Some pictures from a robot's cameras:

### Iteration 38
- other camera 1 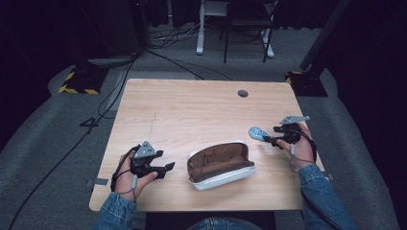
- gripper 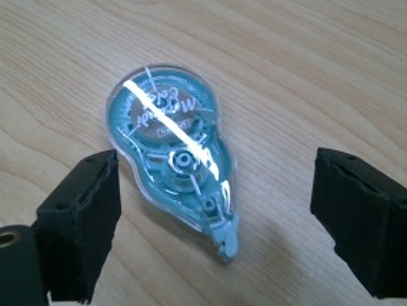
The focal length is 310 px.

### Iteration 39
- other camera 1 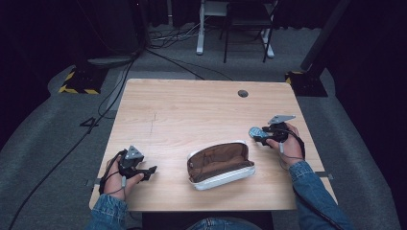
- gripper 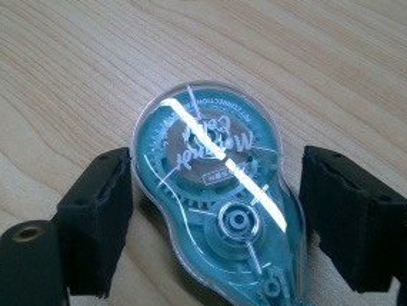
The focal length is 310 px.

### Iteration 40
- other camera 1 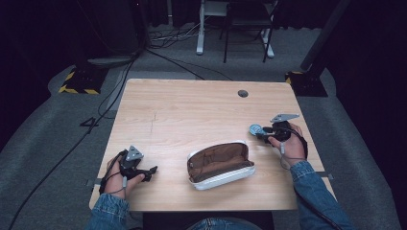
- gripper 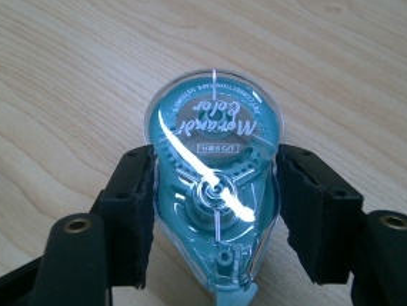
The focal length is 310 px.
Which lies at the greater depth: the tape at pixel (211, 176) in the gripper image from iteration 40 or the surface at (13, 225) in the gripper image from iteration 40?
the surface at (13, 225) in the gripper image from iteration 40
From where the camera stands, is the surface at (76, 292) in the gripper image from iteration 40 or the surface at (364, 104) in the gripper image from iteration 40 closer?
the surface at (76, 292) in the gripper image from iteration 40
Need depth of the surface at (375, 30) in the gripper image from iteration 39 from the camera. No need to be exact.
around 15 cm
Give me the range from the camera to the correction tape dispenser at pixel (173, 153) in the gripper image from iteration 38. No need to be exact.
around 12 cm
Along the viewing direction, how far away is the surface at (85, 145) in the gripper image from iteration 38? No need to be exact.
around 14 cm
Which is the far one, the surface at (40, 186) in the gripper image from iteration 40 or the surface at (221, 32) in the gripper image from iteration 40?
the surface at (221, 32) in the gripper image from iteration 40
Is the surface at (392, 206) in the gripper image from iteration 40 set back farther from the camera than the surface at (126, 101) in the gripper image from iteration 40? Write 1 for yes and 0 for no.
0
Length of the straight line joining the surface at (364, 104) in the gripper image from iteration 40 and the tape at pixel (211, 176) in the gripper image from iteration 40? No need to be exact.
around 10 cm
